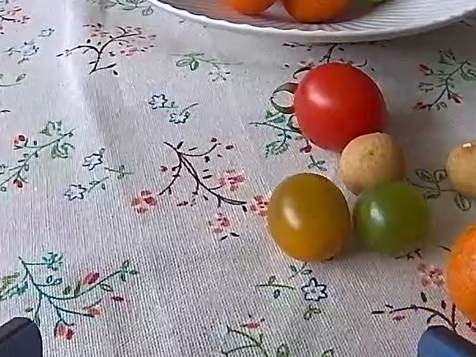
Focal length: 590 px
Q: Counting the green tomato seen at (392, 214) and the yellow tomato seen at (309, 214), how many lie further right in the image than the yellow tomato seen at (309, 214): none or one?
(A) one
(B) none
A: A
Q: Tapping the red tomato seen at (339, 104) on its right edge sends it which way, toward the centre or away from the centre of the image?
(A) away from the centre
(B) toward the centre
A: B
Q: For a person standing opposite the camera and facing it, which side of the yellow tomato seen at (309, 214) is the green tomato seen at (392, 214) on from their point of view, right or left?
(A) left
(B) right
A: A
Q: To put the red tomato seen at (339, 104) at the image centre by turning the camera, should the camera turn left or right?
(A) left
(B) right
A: B
